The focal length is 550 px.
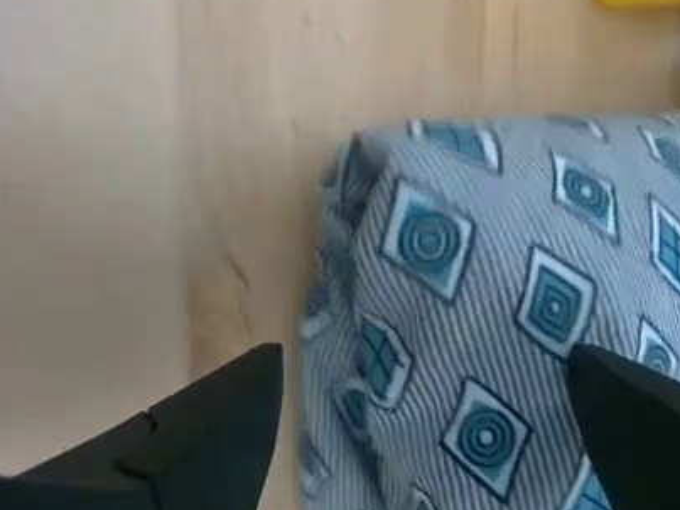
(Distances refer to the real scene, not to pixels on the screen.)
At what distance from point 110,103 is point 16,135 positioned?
0.062 ft

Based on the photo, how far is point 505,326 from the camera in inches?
4.28

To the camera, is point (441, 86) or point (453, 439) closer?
point (453, 439)

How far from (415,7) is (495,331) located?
9.8 cm

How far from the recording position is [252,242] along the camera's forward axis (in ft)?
0.452

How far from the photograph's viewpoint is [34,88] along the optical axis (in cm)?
11.3

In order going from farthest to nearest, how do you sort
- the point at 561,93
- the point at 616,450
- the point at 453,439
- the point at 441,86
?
1. the point at 561,93
2. the point at 441,86
3. the point at 453,439
4. the point at 616,450

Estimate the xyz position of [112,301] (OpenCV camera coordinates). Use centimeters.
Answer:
(-4.9, 1.0, 12.3)

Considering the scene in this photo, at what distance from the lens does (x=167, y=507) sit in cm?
6.3

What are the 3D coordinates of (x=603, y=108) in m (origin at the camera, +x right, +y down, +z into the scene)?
(0.100, -0.055, 0.201)

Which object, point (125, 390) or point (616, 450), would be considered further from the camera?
point (125, 390)

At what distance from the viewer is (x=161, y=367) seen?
13.0cm

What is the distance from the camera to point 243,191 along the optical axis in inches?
5.33

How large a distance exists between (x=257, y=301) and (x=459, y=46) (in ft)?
0.317

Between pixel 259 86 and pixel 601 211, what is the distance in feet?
0.281

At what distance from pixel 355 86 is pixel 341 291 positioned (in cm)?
5.7

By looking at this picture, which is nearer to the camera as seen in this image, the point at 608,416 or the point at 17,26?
the point at 608,416

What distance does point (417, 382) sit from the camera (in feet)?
0.366

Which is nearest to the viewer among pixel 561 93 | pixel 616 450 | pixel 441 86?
pixel 616 450

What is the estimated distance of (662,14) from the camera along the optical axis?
0.213 meters

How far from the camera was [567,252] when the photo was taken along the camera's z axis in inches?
4.45

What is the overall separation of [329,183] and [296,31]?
0.038 metres

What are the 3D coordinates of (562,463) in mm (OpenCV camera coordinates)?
(45, 42, 107)
